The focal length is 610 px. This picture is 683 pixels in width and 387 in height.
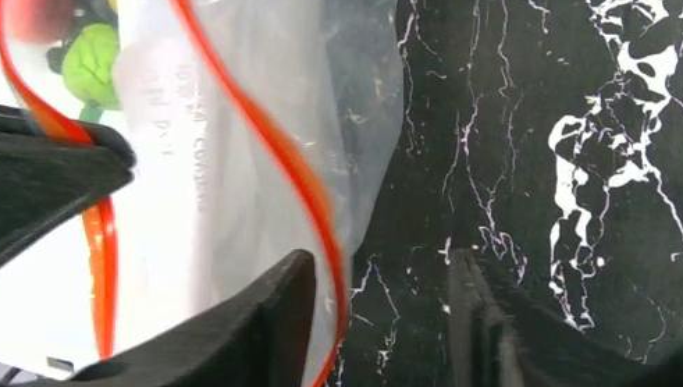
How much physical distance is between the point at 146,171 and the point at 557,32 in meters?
0.207

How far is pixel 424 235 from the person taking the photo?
1.170ft

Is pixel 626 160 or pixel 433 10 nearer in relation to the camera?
pixel 626 160

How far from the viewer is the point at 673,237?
10.20 inches

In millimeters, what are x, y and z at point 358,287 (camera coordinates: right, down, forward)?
(12, 61, 397)

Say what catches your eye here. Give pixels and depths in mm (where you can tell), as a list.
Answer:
- ball (34, 4): 534 mm
- strip (298, 180)

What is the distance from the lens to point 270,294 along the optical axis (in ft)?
0.385

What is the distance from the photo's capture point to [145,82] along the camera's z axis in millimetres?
271

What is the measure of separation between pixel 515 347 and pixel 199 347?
0.153 ft

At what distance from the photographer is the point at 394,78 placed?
0.366m

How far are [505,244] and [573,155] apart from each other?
0.061 meters

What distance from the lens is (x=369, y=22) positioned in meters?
0.377

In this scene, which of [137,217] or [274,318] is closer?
[274,318]

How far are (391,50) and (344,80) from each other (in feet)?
0.138

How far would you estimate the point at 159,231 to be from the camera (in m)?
0.284

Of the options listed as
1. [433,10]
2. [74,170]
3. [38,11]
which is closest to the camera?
[74,170]

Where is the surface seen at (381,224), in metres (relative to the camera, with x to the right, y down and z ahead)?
(0.026, 0.020, 0.380)

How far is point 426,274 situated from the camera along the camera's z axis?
0.358m
